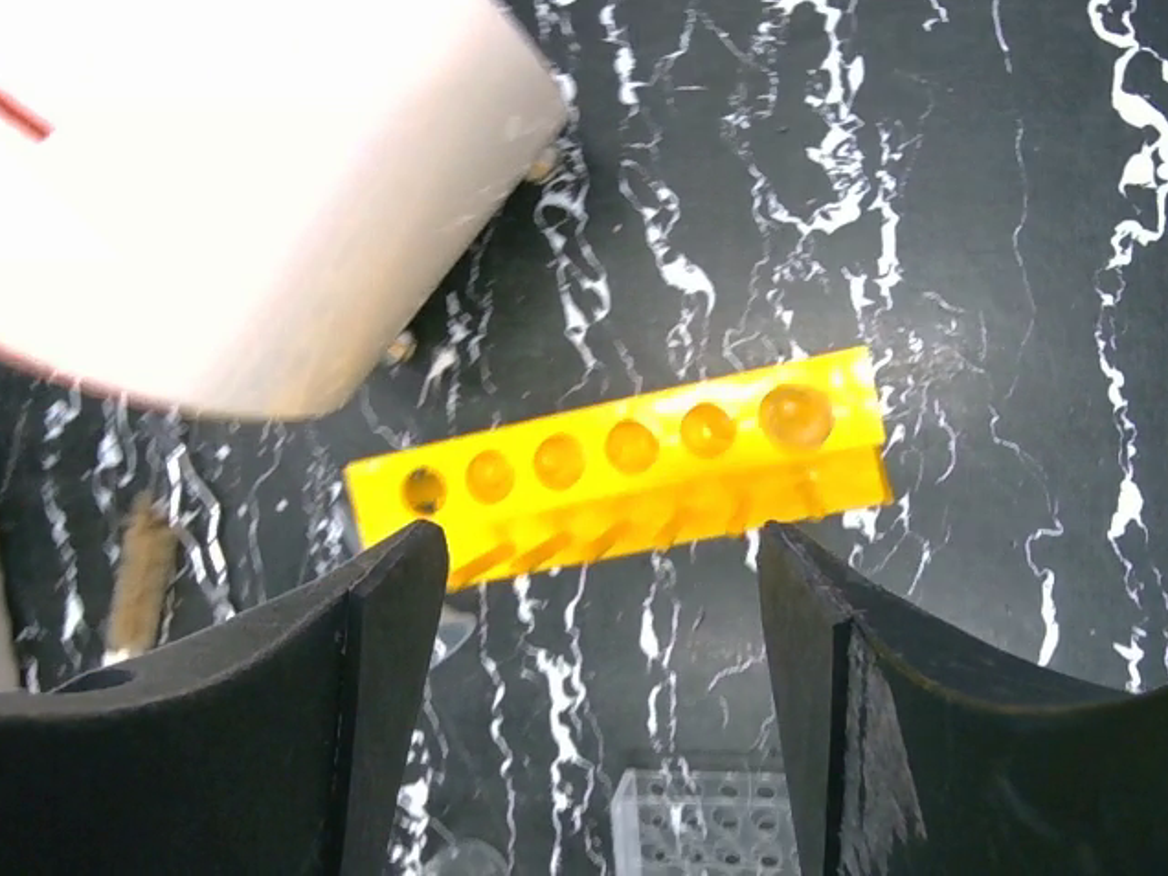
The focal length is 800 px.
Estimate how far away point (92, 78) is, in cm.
20.1
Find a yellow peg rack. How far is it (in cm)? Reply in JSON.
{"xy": [645, 472], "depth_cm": 32.6}
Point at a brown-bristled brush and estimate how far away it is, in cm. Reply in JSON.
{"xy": [147, 553], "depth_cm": 46.3}
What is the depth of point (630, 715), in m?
0.430
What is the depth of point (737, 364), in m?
0.406
